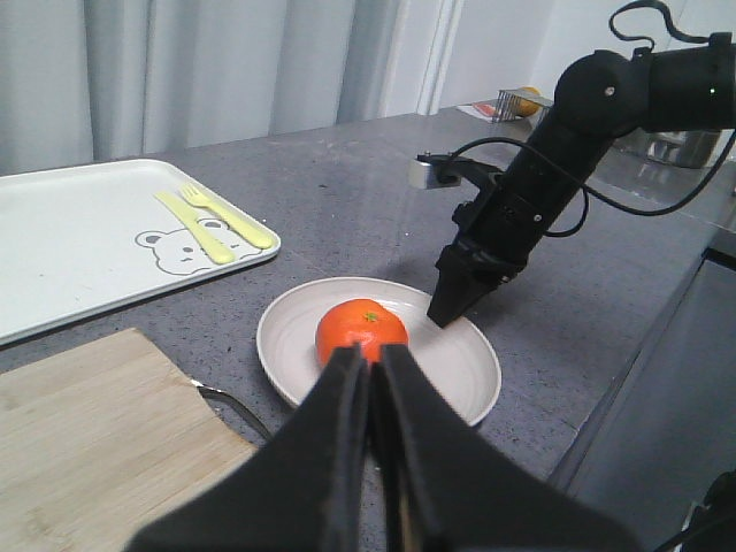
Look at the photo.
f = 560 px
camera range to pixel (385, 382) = 10.8 centimetres.
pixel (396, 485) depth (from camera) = 8.7 centimetres.
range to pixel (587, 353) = 55.0 centimetres.
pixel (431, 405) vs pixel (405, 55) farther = Pixel (405, 55).
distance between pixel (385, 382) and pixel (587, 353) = 49.4 centimetres.
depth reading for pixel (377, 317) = 43.4 centimetres.
